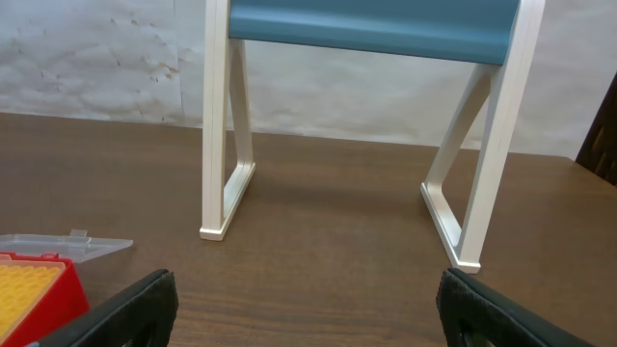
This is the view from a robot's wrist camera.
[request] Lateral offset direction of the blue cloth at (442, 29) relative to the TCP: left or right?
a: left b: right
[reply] b
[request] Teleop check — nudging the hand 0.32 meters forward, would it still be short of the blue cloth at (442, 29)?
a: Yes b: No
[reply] b
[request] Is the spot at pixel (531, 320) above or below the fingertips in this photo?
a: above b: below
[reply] b
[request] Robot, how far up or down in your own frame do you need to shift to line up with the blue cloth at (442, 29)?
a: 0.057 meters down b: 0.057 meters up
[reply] b
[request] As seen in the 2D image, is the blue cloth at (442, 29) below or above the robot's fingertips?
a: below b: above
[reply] b
